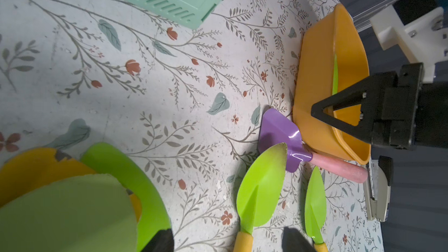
(1) Imagine the robot picked up the purple shovel and placed it at the stapler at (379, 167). Would it have moved the object closer to the camera or farther from the camera?
1) closer
2) farther
Solution: 2) farther
(2) On the image's horizontal axis, does the stapler fall left or right of the purple shovel?
1) right
2) left
Solution: 1) right
